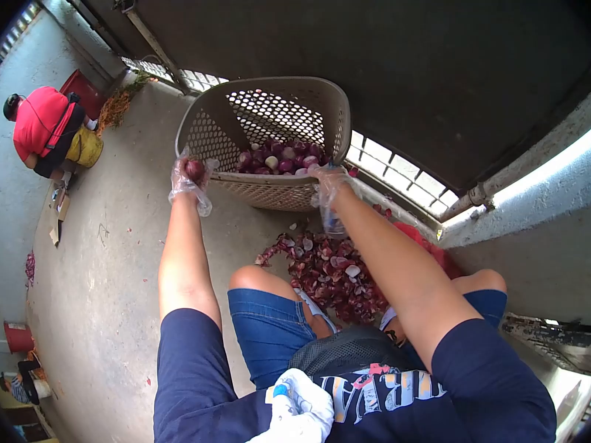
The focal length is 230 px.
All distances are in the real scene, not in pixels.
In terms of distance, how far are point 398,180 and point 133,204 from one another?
4.108 ft

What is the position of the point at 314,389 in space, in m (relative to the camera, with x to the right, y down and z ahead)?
(0.020, 0.184, 0.198)

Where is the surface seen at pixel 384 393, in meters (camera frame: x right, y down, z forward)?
(0.097, 0.188, 0.182)

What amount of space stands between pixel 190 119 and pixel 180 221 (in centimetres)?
36.7

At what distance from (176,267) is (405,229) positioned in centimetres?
58.4

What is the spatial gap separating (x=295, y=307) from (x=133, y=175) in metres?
1.178

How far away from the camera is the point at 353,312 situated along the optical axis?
0.729 m

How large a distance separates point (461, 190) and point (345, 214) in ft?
1.425

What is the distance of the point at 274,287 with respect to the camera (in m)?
0.432

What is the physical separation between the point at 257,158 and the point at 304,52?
16.38 inches

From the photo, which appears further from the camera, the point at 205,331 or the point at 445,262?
the point at 445,262

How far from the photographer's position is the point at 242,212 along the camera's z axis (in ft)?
2.894

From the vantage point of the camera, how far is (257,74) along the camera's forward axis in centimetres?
66.1

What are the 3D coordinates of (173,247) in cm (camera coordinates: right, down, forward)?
(-18.3, 3.8, 30.4)

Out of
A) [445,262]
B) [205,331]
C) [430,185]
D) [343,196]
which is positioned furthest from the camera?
[430,185]

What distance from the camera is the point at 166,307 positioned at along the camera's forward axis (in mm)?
240

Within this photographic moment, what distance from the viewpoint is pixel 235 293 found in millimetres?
422

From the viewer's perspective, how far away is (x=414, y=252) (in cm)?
25.4

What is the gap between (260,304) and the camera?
0.401 meters

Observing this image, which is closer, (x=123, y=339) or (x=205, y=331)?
(x=205, y=331)

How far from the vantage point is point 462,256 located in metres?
0.570

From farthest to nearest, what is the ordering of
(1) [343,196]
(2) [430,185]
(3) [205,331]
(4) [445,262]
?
1. (2) [430,185]
2. (4) [445,262]
3. (1) [343,196]
4. (3) [205,331]

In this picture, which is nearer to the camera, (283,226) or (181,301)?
(181,301)
